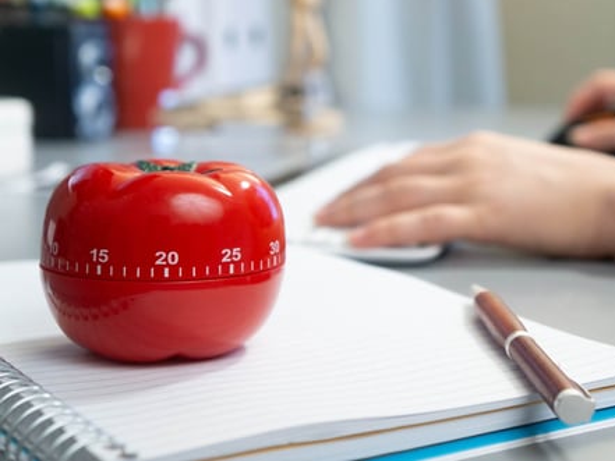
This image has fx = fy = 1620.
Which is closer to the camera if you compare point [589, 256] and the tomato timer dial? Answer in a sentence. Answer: Of the two, point [589, 256] and the tomato timer dial, the one nearest the camera is the tomato timer dial.
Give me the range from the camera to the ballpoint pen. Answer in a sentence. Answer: The range from the camera to the ballpoint pen is 50.5 centimeters.
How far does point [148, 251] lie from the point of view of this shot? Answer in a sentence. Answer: The z-distance from the camera to point [148, 251] is 51.0 centimeters.
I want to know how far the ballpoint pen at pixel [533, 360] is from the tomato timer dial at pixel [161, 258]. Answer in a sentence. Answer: The segment joining the ballpoint pen at pixel [533, 360] and the tomato timer dial at pixel [161, 258] has a length of 12.1 centimeters.
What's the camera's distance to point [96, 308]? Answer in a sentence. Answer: Relative to the camera, point [96, 308] sits at a depth of 51.3 centimeters.
